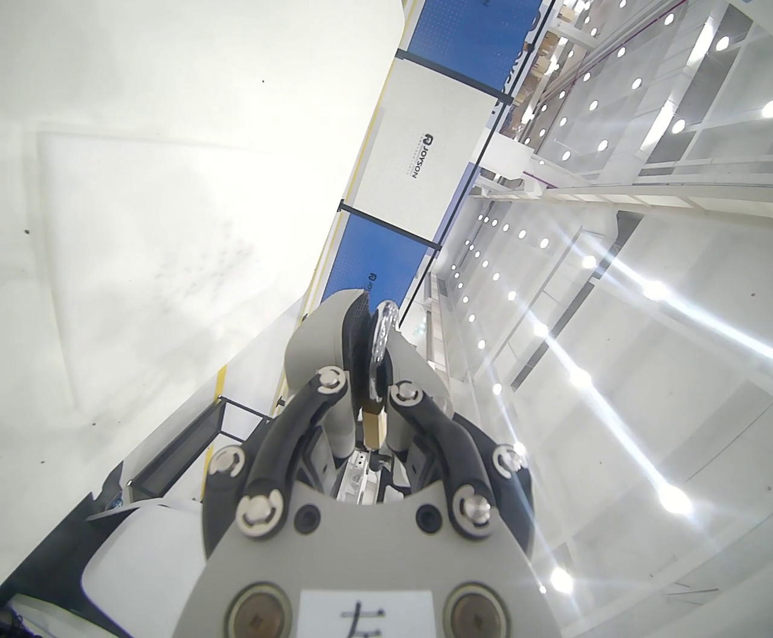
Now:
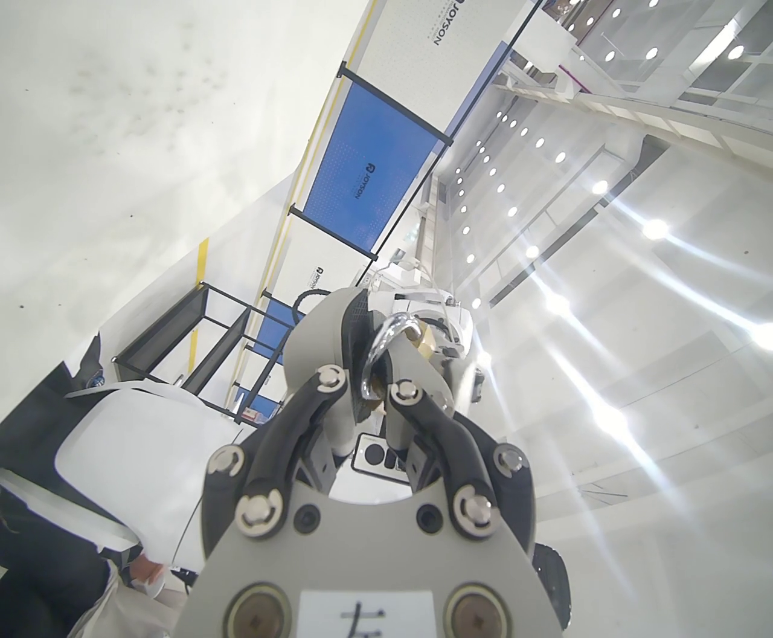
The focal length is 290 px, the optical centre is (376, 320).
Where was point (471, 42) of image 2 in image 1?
[443, 171]
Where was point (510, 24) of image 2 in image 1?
[473, 148]
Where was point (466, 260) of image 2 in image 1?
[478, 346]
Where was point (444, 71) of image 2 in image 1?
[425, 195]
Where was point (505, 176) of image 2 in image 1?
[497, 266]
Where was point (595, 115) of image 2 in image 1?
[565, 204]
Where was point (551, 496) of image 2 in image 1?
[633, 608]
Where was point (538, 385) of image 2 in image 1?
[586, 471]
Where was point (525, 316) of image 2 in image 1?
[552, 396]
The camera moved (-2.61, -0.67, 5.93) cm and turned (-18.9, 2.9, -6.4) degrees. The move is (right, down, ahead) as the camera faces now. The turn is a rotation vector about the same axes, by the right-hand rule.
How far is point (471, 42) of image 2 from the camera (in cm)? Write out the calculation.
Match in image 1: (443, 171)
Lens distortion: too large to triangulate
Depth by eye: about 230.4 cm
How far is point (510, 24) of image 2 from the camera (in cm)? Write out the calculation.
Match in image 1: (473, 148)
Lens distortion: too large to triangulate
Depth by eye: about 216.3 cm
